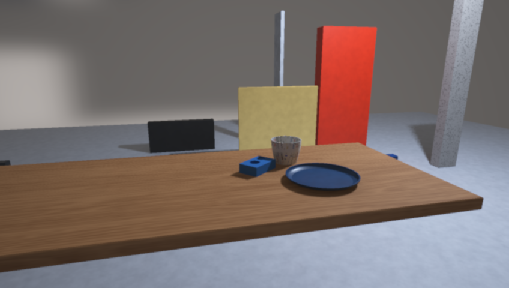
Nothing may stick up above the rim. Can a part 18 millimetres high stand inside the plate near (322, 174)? no
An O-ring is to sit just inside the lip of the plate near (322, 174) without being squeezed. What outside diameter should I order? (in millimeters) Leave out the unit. 180
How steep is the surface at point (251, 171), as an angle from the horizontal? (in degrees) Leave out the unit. 90
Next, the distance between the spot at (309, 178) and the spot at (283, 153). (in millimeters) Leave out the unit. 132
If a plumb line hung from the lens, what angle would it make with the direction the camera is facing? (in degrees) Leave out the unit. 75
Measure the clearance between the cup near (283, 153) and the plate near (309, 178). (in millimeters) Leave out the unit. 40
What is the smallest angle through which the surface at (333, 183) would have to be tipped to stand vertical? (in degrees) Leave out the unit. 90
